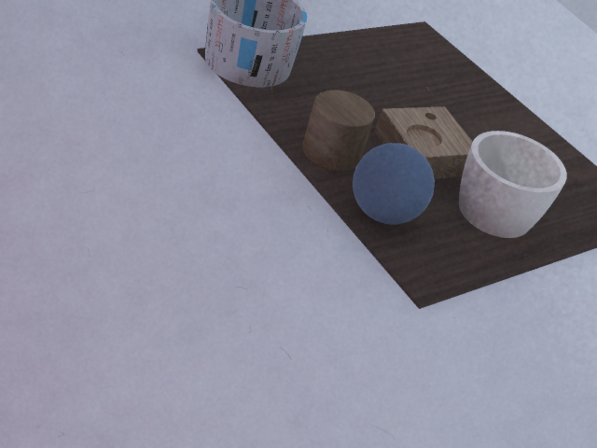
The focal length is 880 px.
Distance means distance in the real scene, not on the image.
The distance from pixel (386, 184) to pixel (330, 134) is 0.075 metres.
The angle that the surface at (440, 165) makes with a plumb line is 0°.
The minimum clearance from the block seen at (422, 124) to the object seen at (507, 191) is 0.010 metres.
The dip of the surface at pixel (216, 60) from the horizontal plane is 85°.
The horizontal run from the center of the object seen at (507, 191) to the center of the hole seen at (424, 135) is 0.078 metres.
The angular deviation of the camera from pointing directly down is 50°.
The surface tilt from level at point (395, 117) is 1°.
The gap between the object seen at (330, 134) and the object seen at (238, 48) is 0.068 metres.
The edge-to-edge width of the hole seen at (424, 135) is 0.029 metres.
